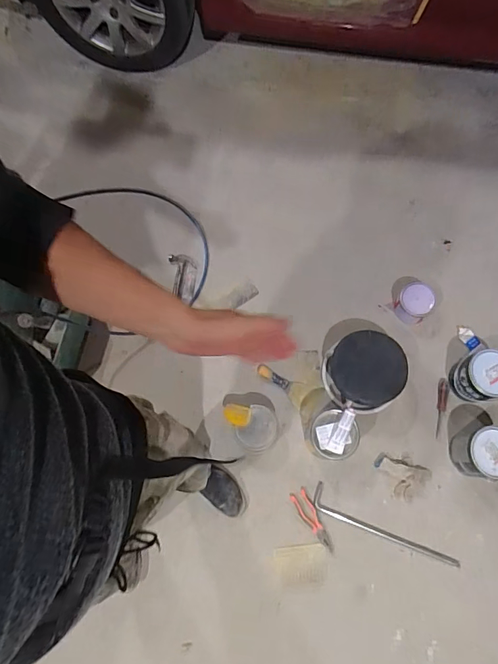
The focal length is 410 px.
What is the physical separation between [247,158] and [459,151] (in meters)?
0.88

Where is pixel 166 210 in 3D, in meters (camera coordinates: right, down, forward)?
(-0.308, -0.458, 1.569)

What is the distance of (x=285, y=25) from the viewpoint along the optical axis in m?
1.49

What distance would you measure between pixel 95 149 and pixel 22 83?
0.40 metres

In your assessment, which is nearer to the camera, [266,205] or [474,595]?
[474,595]

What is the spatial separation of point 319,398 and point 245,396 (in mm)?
257

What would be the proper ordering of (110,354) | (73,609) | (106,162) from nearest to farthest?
(73,609) < (110,354) < (106,162)

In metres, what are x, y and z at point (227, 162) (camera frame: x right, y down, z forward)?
(-0.086, -0.727, 1.768)

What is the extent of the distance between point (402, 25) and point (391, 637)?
201.0 centimetres

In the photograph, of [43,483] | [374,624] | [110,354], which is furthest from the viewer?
[110,354]

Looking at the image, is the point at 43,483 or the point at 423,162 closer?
the point at 43,483

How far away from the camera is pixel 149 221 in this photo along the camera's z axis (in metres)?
1.56

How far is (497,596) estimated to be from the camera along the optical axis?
3.860 ft

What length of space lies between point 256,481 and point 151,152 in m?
1.27

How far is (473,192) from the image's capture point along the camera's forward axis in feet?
5.15

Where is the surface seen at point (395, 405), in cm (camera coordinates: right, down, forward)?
(48.7, 24.6, 133.3)

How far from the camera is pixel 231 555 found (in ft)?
4.20

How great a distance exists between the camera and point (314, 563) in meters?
1.25

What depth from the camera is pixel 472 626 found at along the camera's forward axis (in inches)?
45.89

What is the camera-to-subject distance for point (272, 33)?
152.5 centimetres

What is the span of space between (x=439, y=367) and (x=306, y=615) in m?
0.89

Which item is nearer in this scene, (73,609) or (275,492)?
(73,609)

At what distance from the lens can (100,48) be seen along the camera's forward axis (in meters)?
1.62
